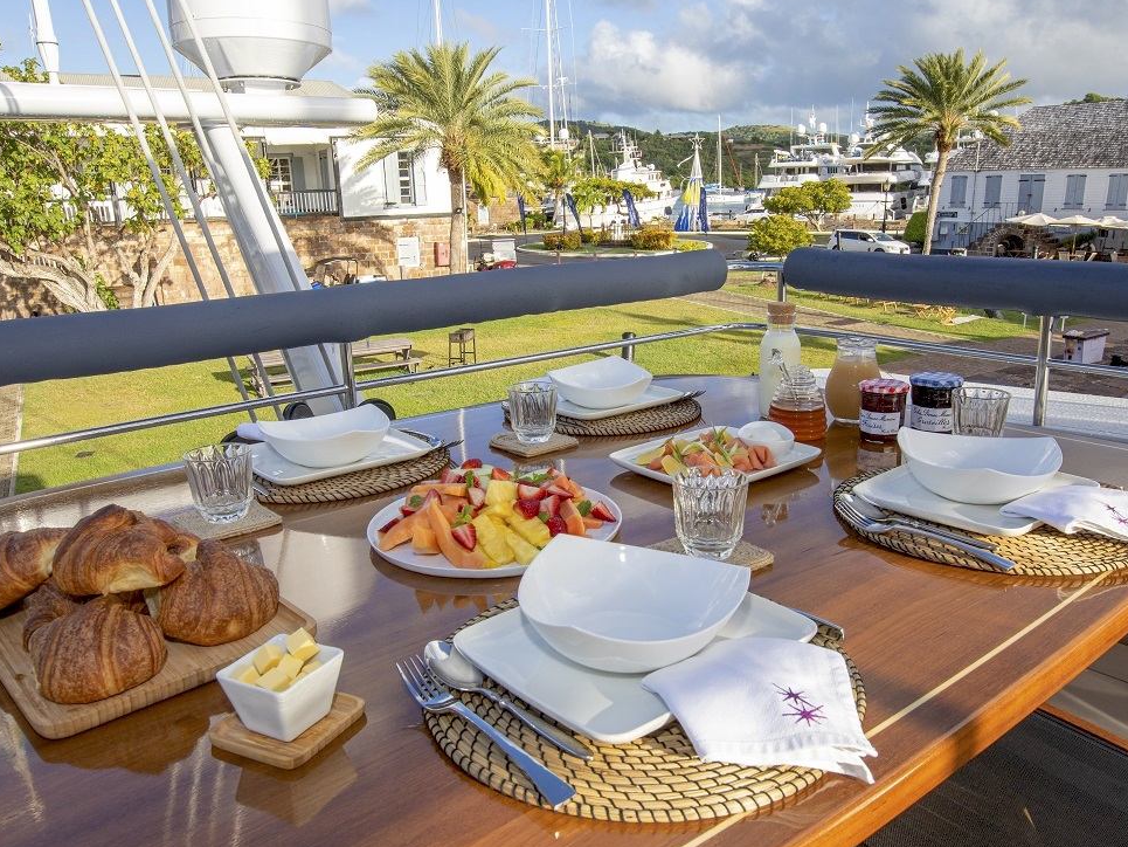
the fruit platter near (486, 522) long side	29 cm.
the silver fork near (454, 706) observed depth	87 cm.
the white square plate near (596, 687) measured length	30 cm.
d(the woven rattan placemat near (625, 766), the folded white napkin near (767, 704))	12 cm.
